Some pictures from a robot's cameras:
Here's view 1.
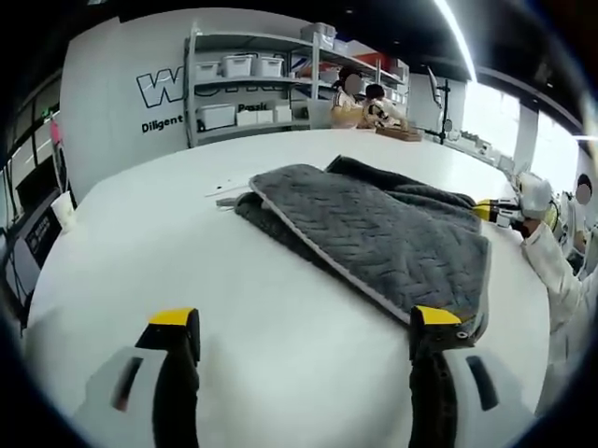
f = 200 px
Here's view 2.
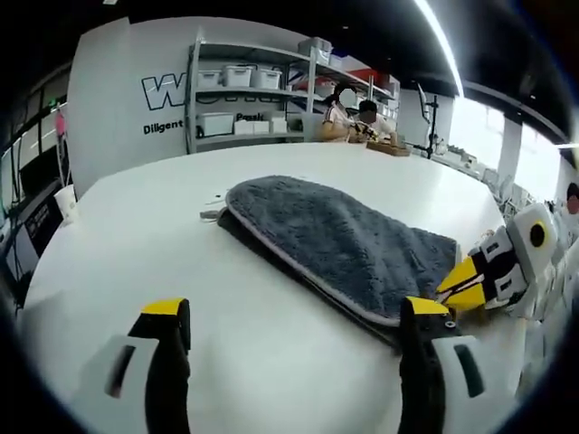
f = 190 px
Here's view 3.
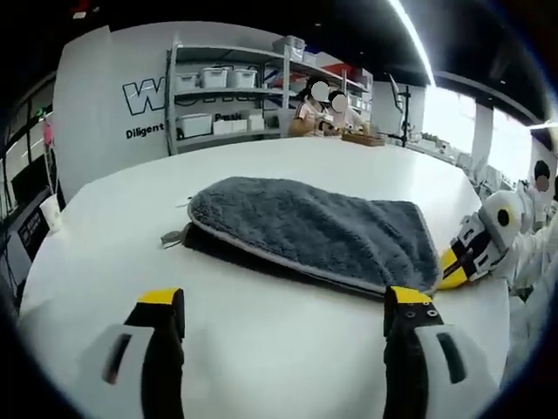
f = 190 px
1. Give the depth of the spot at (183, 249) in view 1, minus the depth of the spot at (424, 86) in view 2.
-374.7 centimeters
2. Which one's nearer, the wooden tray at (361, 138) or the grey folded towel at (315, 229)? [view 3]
The grey folded towel
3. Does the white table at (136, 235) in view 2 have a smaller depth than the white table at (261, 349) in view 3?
No
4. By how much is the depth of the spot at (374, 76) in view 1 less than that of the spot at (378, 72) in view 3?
110.3 centimeters
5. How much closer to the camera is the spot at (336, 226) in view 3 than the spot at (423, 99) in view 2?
114.6 centimeters
